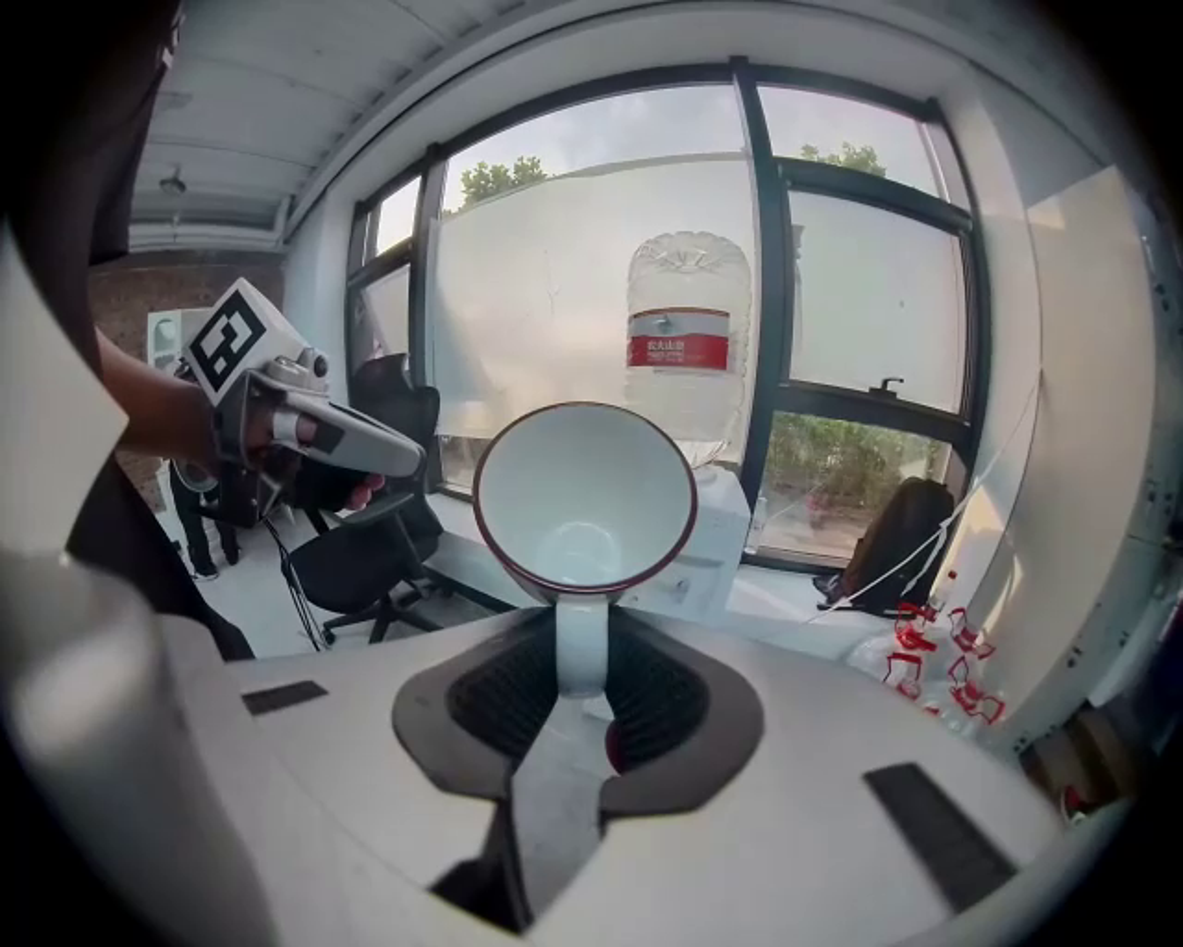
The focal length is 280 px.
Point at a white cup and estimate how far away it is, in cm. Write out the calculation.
Location: (585, 494)
Endpoints: (514, 578), (694, 487)
Apparent span = sqrt((694 - 514)**2 + (578 - 487)**2) = 202 px
Physical span ~ 7.5 cm
Distance from the camera = focal length * physical span / apparent span = 280 * 7.5 / 202 = 10.4 cm
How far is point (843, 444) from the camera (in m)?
0.851
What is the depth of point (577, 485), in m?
0.111
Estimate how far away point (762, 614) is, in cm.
76.8
